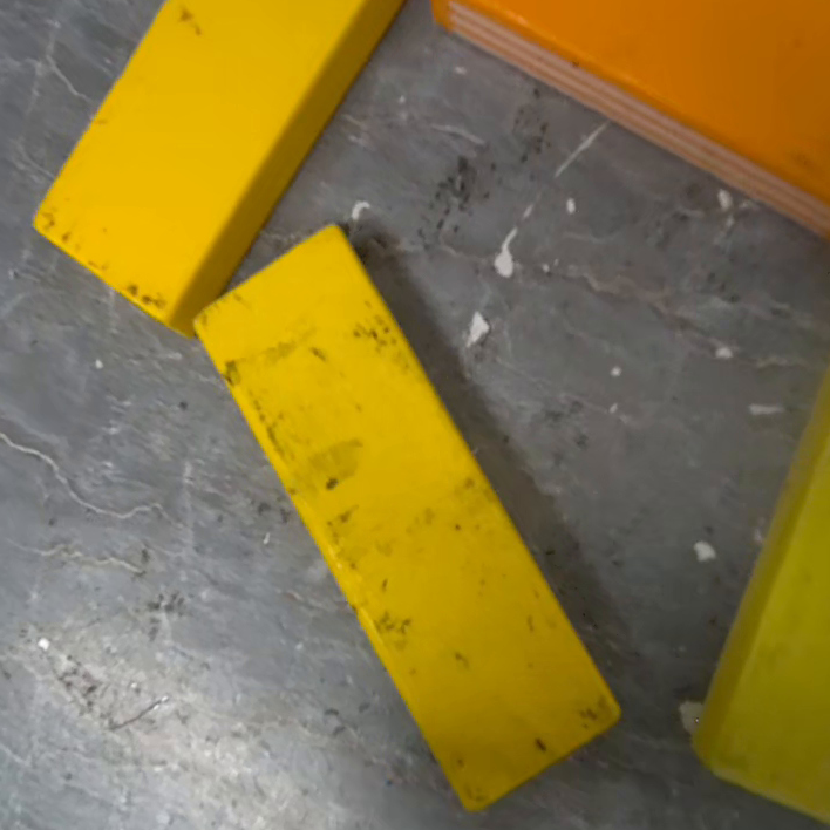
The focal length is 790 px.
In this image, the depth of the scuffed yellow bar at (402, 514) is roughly 13 cm.
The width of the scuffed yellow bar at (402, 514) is 3 cm.
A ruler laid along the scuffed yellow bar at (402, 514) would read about 9 cm.
